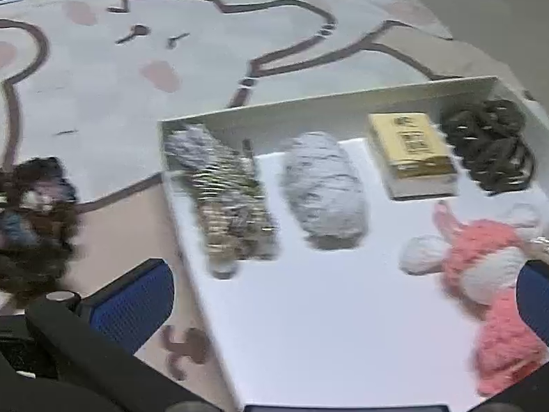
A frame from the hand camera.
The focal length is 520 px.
Because of the pink knitted doll at 486,276, which side of the frame is the risky lane, right or left? Answer in JSON. Answer: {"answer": "right"}
If the wrist camera were aimed at the grey knitted roll at 326,192, which way should it pan to aim at the pink knitted doll at 486,276, right or left? Answer in JSON. Answer: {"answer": "right"}
